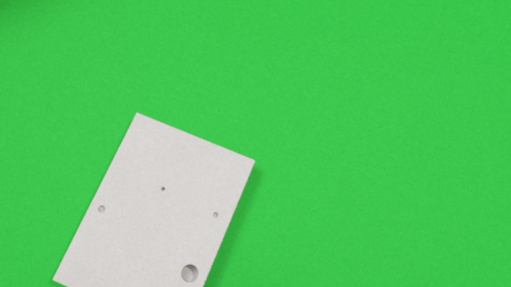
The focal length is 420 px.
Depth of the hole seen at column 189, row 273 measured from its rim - 0.6 inches
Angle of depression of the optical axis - 73°
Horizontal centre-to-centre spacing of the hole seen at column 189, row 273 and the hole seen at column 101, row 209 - 4.9 inches
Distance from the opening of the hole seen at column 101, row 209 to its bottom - 0.2 inches
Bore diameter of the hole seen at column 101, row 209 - 0.3 inches
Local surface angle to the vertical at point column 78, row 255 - 90°
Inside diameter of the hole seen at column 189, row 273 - 0.8 inches
